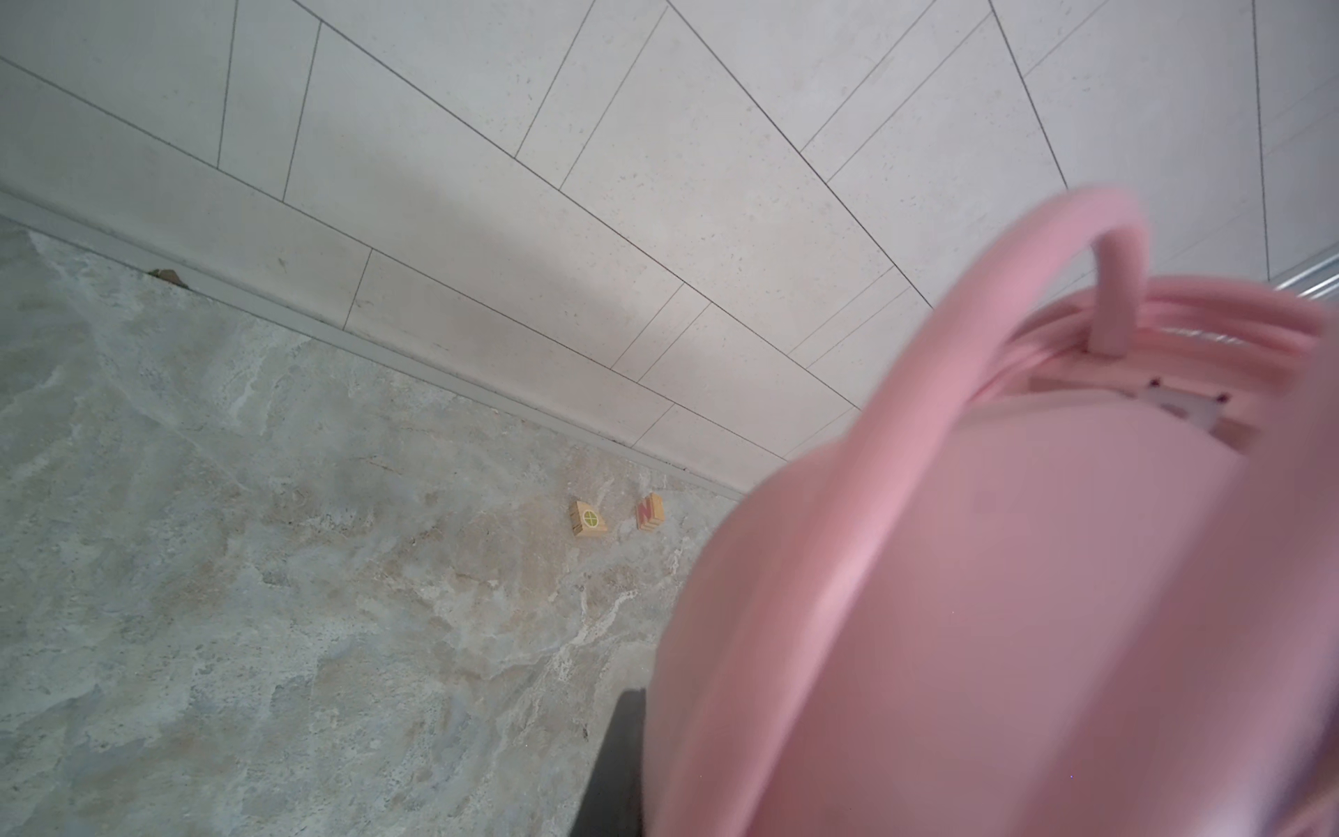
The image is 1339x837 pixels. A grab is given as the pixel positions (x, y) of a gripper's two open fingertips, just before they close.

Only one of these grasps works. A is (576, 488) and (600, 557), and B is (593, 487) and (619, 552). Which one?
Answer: A

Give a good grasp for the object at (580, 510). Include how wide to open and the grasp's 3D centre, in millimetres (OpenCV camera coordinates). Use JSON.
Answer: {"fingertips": [[582, 553], [589, 498]], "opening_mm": 60, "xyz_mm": [-61, 74, 463]}

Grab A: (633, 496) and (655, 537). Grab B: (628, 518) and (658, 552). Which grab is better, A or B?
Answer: A

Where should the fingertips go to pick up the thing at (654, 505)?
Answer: [[630, 499], [658, 534]]

